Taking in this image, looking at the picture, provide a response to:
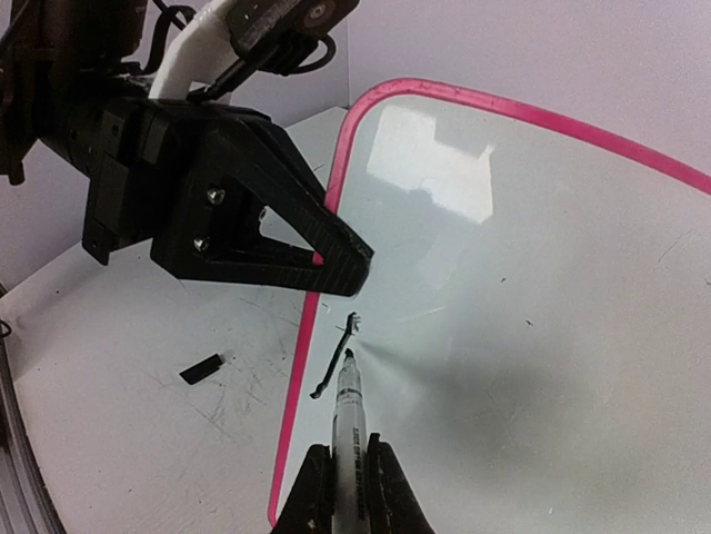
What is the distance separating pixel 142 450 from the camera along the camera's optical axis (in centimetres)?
28.1

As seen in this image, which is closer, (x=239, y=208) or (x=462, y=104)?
(x=462, y=104)

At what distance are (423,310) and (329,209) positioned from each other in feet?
0.161

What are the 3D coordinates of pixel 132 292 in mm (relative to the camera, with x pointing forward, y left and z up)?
(411, 257, -28)

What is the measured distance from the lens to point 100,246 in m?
0.125

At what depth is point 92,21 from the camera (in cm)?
12.0

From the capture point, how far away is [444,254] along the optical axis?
0.122 m

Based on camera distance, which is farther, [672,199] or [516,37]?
[516,37]

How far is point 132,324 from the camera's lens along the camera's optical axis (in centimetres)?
37.7

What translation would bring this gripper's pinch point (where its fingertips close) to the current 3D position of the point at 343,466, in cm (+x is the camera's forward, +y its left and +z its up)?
(-0.7, 0.3, 0.2)

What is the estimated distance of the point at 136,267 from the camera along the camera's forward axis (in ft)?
1.439

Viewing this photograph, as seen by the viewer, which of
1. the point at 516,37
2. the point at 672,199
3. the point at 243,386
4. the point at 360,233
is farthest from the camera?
the point at 516,37

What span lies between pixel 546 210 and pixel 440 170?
0.035 metres

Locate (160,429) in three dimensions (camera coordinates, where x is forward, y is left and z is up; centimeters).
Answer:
(29.6, 16.7, -14.5)

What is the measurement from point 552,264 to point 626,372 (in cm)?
4.8

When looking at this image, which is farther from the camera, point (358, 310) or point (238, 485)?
point (238, 485)

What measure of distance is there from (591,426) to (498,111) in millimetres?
116

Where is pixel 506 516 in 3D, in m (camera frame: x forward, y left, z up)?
(0.139, -0.072, -0.112)

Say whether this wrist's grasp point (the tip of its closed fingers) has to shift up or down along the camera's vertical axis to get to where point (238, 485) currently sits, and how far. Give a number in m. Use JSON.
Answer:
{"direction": "down", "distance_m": 0.123}

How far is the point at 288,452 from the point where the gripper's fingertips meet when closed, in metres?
0.105

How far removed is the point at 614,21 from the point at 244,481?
2.125 ft

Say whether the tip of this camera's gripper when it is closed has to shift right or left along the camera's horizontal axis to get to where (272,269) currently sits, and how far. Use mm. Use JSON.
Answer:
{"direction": "left", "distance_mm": 30}

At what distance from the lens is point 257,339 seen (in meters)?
0.365

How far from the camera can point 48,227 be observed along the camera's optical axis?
1.475ft

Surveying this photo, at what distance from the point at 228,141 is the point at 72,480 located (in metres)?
0.344

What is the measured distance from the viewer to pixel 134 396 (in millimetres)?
317

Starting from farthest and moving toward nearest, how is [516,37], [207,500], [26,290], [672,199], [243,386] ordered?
[516,37] > [26,290] > [243,386] > [207,500] > [672,199]
